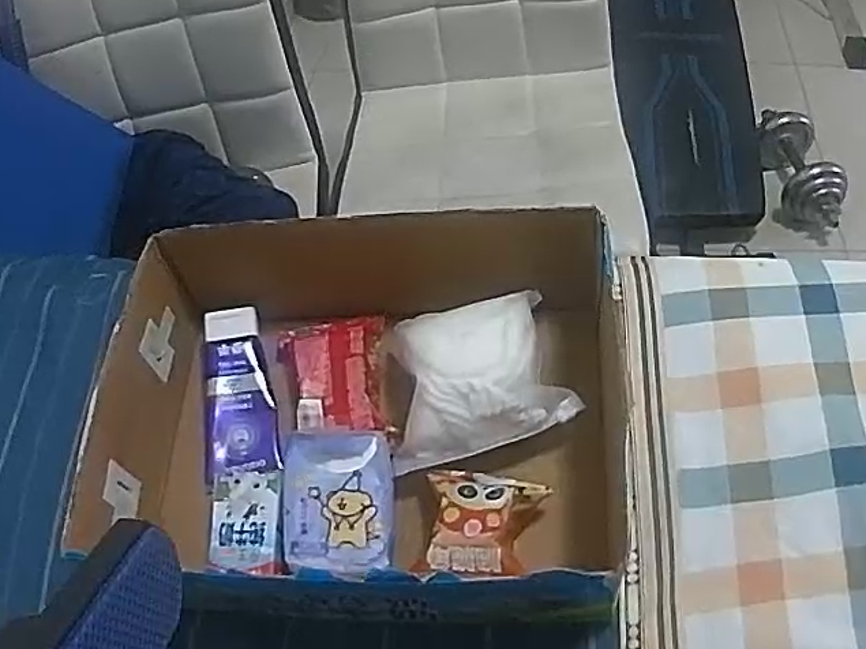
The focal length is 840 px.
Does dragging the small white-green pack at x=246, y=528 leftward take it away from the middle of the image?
yes
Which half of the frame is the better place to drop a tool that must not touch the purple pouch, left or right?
right
